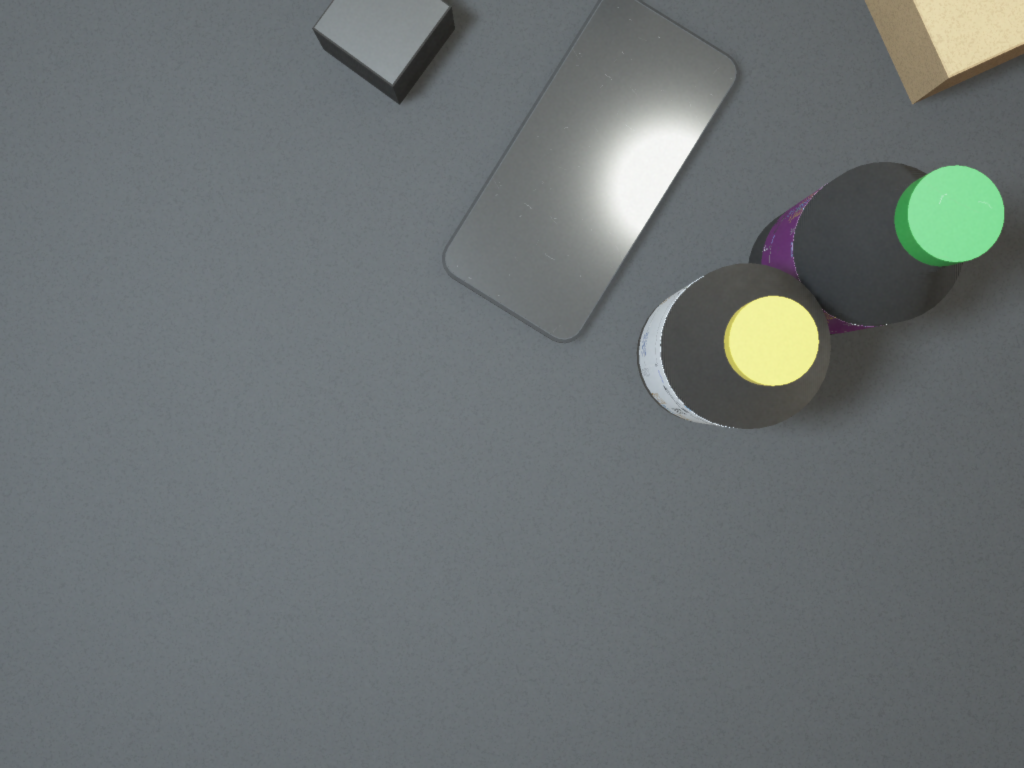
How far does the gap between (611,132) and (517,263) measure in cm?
7.3

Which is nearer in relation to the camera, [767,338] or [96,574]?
[767,338]

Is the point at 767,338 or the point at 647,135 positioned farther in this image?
the point at 647,135

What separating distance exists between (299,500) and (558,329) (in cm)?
14.2

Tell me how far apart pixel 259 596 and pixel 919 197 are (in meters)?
0.368

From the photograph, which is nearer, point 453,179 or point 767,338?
point 767,338

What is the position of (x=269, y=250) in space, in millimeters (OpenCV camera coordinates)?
(-111, -61, 718)

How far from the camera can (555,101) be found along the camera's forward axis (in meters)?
0.710

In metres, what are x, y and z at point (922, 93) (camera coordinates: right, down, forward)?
(0.183, -0.129, 0.698)

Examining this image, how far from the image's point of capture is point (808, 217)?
0.580m

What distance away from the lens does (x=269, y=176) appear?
718mm

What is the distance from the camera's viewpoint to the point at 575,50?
71.1 cm

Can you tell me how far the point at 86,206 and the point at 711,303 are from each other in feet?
1.024

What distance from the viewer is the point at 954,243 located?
0.487 meters

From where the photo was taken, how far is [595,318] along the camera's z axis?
71.8 centimetres

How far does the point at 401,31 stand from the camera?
676 mm

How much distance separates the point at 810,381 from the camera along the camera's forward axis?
22.51 inches
